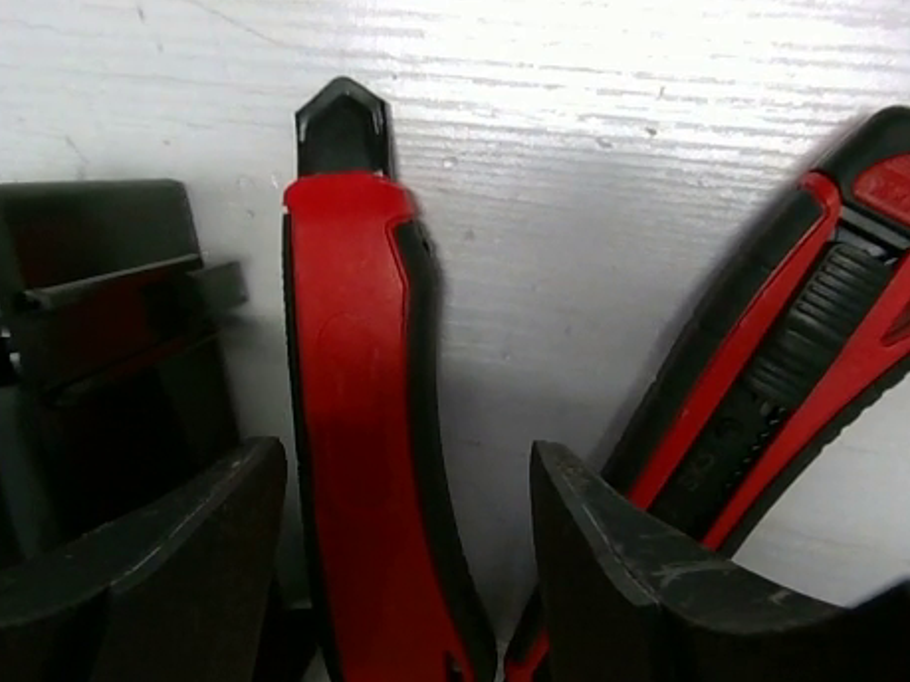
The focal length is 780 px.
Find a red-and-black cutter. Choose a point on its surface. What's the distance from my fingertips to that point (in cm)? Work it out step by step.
Where the fingertips would meet: at (403, 460), depth ≈ 14.9 cm
Red-and-black cutter: at (849, 286), depth ≈ 14.0 cm
Forward = object depth − fingertip depth = 14.0 − 14.9 = -0.9 cm
Right of the fingertips ≈ 8.1 cm
Down from the fingertips ≈ -3.2 cm
Total distance = √(forward² + right² + down²) = √((-0.9)² + 8.1² + (-3.2)²) = 8.8 cm
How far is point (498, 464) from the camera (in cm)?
18.1
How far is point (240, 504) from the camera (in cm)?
11.8
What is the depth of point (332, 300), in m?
0.158
